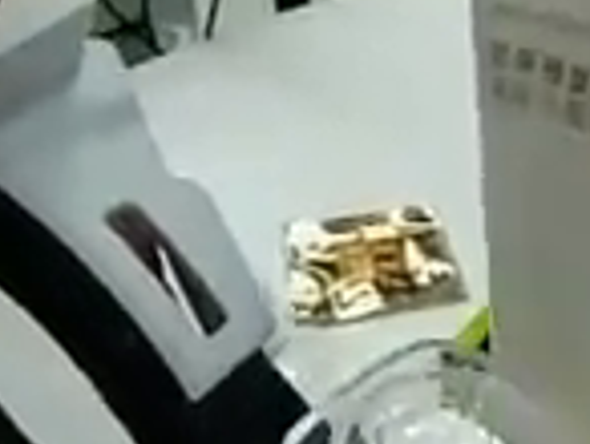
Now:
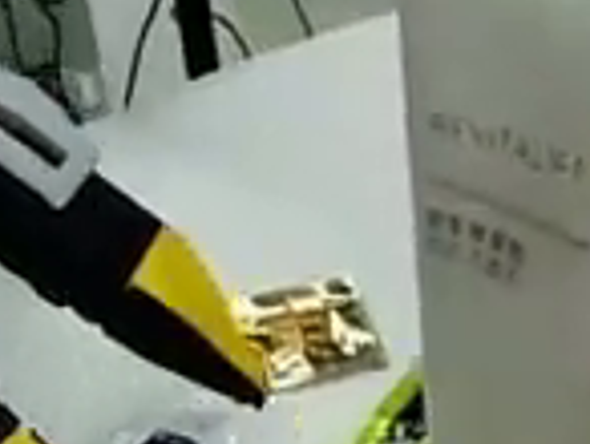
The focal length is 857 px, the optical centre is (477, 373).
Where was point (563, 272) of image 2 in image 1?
out of view
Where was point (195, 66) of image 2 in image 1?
[284, 1]
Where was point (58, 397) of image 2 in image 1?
hidden
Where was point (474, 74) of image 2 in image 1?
out of view
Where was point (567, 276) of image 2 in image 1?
out of view
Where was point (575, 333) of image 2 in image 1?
out of view
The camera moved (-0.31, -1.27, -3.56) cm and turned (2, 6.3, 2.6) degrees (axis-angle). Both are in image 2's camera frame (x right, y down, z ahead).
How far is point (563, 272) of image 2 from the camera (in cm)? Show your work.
Same point in image 1: out of view, so can't triangulate
Estimated depth ≈ 13.7 cm
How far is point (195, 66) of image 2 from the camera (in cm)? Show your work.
Same point in image 1: (284, 1)
Lens distortion: too large to triangulate
Estimated depth ≈ 78.3 cm
